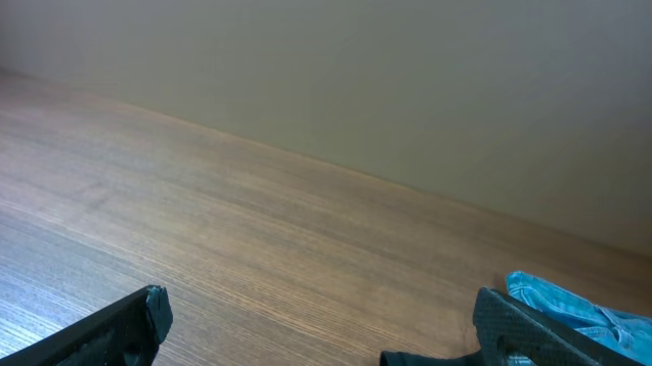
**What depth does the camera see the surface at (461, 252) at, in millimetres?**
460

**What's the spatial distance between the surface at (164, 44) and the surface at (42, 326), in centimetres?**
55.4

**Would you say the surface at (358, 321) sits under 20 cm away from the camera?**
no

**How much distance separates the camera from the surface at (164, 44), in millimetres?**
642

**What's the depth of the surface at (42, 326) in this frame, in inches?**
10.0

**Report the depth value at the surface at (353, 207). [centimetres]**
51.2

